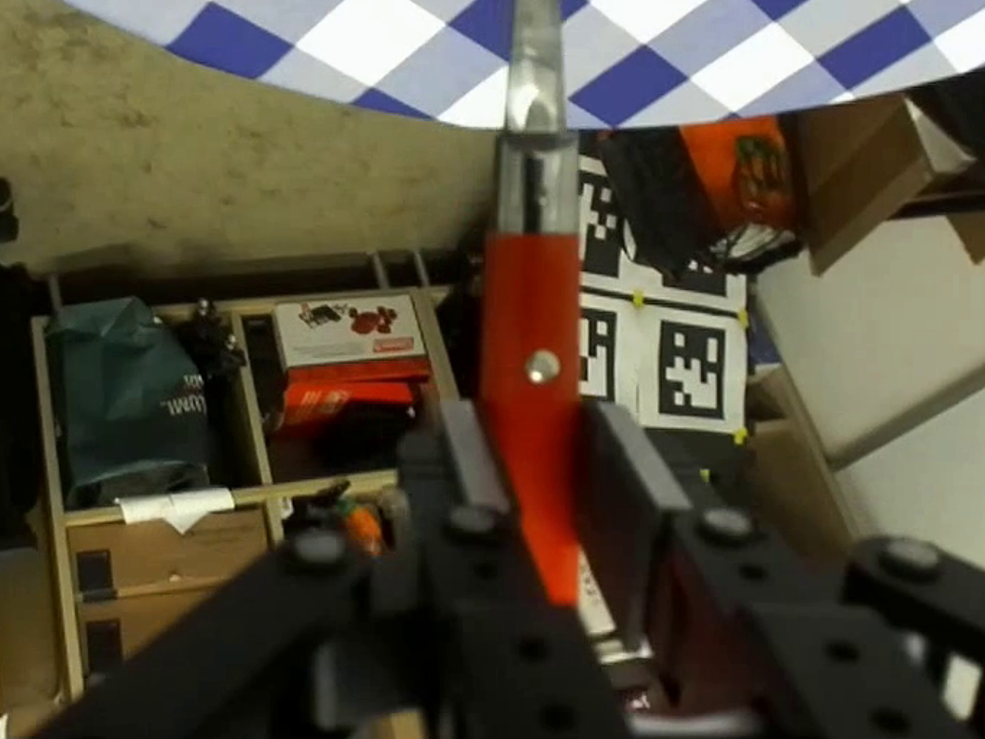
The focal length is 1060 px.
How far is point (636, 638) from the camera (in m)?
0.134
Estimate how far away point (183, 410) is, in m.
1.685
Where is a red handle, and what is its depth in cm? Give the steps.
Position in the image: (525, 388)
Edge pixels: (485, 419), (576, 419)
Span in the image = 576 - 485 = 91 px
Actual span ~ 1.4 cm
Depth = focal length * actual span / span in the image = 1060 * 1.4 / 91 = 16.3 cm
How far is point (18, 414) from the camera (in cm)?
160.0
